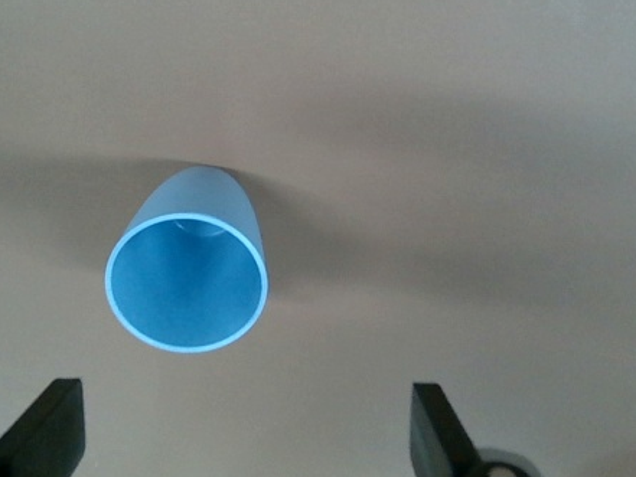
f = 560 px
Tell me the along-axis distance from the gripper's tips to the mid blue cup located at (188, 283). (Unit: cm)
Approximately 16.3 cm.

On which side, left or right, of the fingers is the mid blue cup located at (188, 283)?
Left.

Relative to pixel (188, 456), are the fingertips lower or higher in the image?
Higher.

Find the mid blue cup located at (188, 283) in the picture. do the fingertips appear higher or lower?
Lower.

